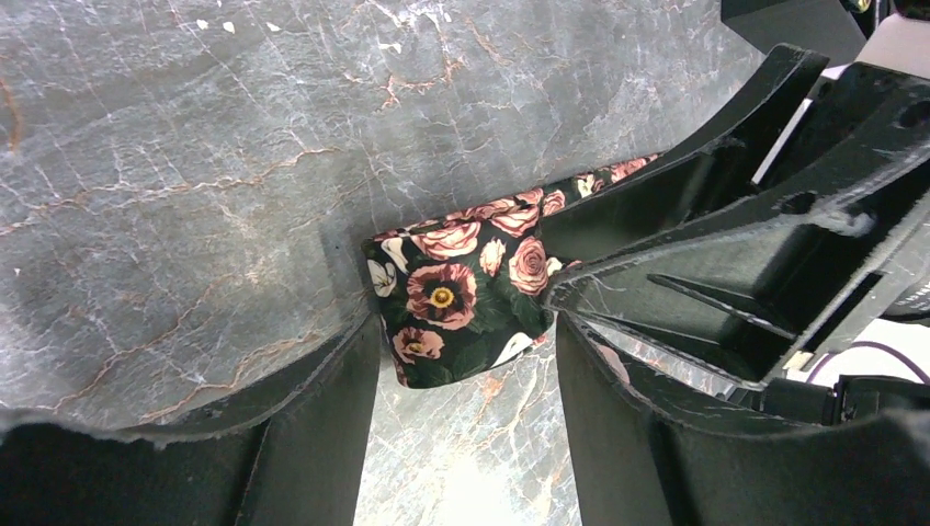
Please estimate the fingertips' distance from the fabric at column 463, row 267.
(A) 0.018 meters
(B) 0.037 meters
Answer: A
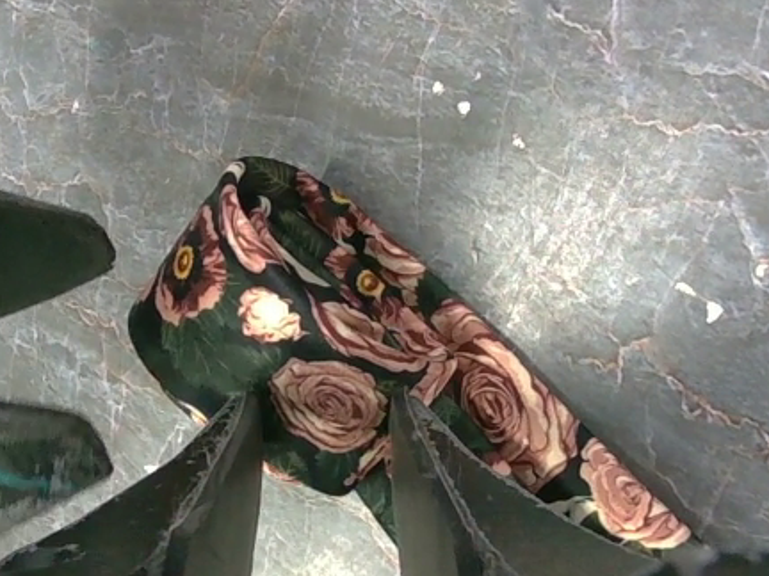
Please estimate the fingertips' distance from the fabric at column 291, row 310.
(A) 0.023 meters
(B) 0.013 meters
(C) 0.042 meters
(D) 0.007 meters
Answer: A
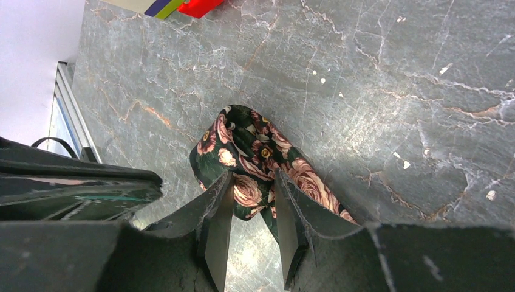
Please estimate the fingertips' distance from the fabric at column 243, row 146.
(A) 0.018 meters
(B) 0.032 meters
Answer: A
